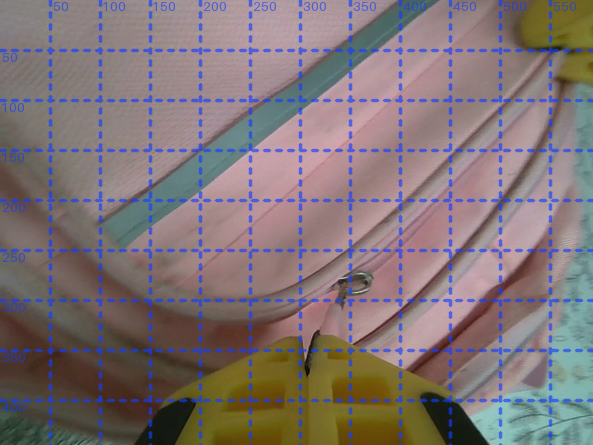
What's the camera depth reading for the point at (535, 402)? Depth: 22.2 centimetres.
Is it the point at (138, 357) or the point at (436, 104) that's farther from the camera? I think the point at (436, 104).
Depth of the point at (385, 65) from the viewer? About 13.5 centimetres.
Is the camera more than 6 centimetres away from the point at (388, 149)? yep
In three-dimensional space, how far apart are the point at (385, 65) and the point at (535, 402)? The distance is about 22.3 centimetres.
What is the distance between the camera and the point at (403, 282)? Close to 12.1 centimetres.
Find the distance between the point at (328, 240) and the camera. Around 11.1 centimetres.
